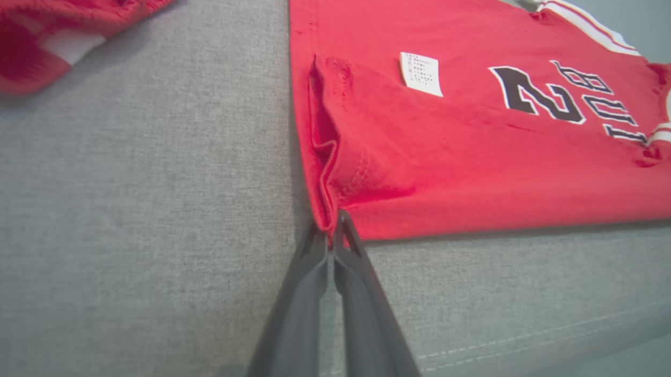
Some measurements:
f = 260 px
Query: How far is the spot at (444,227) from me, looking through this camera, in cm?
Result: about 12.7 centimeters
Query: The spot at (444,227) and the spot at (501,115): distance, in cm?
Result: about 9.7 centimeters
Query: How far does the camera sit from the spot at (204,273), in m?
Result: about 0.095 meters
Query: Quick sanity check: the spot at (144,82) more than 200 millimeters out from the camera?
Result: nope
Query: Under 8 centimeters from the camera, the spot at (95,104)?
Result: nope
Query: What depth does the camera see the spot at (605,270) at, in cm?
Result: about 15.3 centimeters
